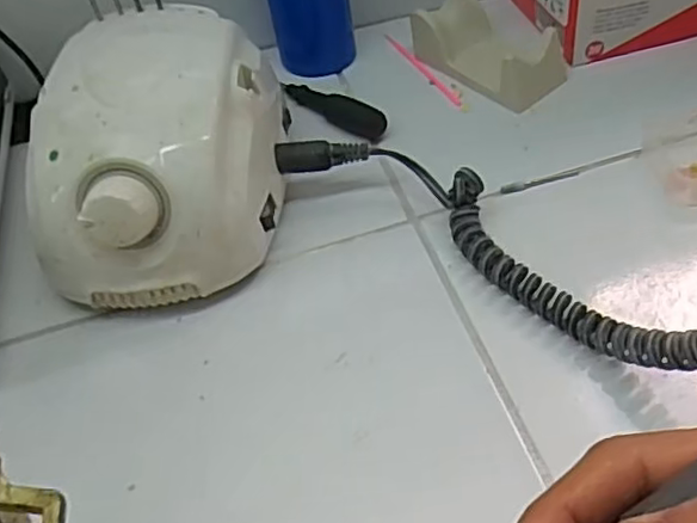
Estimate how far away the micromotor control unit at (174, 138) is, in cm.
35.1
